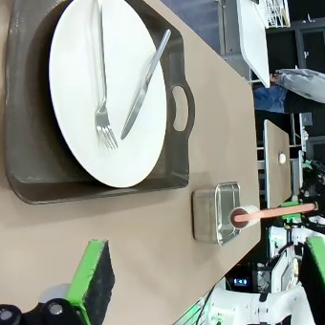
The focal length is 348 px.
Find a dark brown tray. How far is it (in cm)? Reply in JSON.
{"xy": [27, 88], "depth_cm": 31.3}
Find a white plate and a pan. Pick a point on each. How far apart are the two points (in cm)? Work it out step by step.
White plate: pixel (71, 78), depth ≈ 36.1 cm
Pan: pixel (209, 215), depth ≈ 66.3 cm
Offset across the image ≈ 25.8 cm
Depth offset = 66.3 - 36.1 = 30.2 cm
Distance = √(offset across the image² + depth offset²) = √(25.8² + 30.2²) = 39.7 cm
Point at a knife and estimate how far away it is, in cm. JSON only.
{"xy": [145, 88], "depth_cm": 50.5}
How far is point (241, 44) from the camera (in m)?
1.328
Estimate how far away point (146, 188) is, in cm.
49.7
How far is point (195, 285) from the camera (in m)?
0.680
